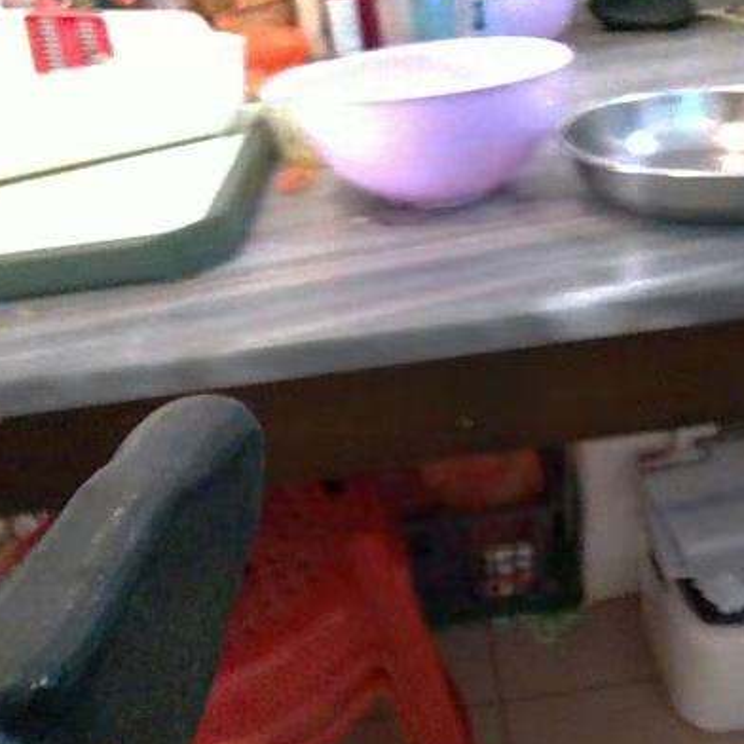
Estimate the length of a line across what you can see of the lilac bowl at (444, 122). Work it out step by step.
Physical size ≈ 12.5 cm
Endpoints: (308, 135), (565, 112)
Apparent size = √((565 − 308)² + (135 − 112)²) = 258 px
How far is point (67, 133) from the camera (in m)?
0.43
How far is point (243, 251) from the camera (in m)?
0.37
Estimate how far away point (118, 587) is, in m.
0.06
